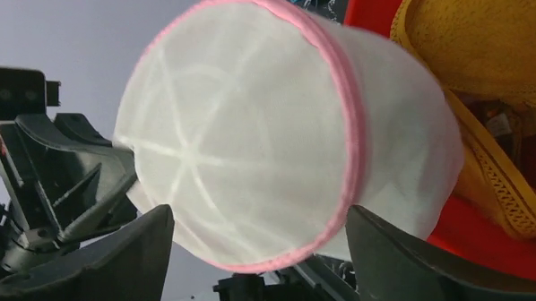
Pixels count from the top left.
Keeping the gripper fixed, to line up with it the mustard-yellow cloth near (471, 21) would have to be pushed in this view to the left.
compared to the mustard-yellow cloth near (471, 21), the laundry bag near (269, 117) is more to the left in this shot.
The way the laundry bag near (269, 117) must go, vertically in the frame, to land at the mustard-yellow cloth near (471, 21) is up.
